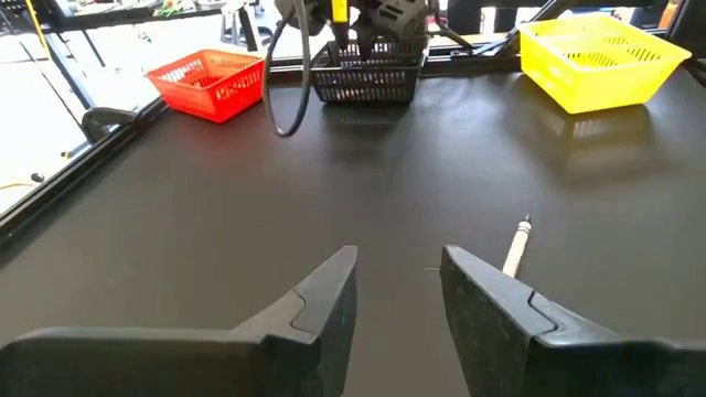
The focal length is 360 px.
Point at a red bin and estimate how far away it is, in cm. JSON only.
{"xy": [222, 87], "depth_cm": 46.0}
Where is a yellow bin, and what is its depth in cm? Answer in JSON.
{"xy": [591, 81], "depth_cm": 35.7}
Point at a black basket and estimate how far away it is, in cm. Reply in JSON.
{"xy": [351, 78], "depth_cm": 45.0}
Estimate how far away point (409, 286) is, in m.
0.251
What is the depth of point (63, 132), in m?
2.643
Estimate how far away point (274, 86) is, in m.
0.563
